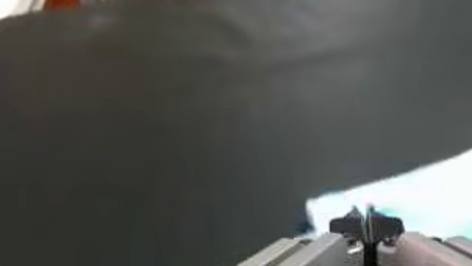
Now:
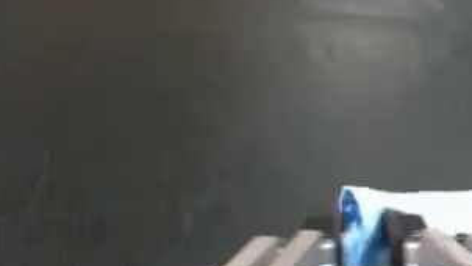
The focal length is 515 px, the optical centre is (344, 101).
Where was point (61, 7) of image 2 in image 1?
[27, 134]
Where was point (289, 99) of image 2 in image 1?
[243, 160]
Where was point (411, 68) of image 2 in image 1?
[344, 97]
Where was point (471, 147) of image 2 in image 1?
[406, 157]
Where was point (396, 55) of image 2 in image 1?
[328, 89]
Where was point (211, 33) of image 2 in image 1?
[164, 119]
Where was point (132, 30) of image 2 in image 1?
[94, 137]
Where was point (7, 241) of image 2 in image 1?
out of view
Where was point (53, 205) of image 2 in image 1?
out of view
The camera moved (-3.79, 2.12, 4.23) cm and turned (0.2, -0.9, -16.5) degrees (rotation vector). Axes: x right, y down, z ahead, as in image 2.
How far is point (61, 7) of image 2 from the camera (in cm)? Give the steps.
Match in image 1: (27, 134)
Lens distortion: small
With the camera's turn undone = (27, 134) rotated by (-0.2, 0.9, 16.5) degrees = (41, 46)
Parallax in y = 46 - 7 = 39 px
Pixels from centre = 46 - 101 = -55 px
Depth = (focal length * move down - pixels from centre * move ahead) / parallax = (515 * 2.12 - (-55) * 4.23) / 39 = (1091.8 - (-232.65)) / 39 = 1324.45 / 39 = 34.0 cm
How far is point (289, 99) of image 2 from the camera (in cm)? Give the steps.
Match in image 1: (243, 160)
Lens distortion: small
With the camera's turn undone = (243, 160) rotated by (-0.2, 0.9, 16.5) degrees = (238, 132)
Parallax in x = 238 - 289 = -51 px
Pixels from centre = 238 - 344 = -106 px
Depth = (focal length * move right - pixels from centre * move ahead) / parallax = (515 * (-3.79) - (-106) * 4.23) / (-51) = (-1951.85 - (-448.38)) / (-51) = -1503.47 / (-51) = 29.5 cm
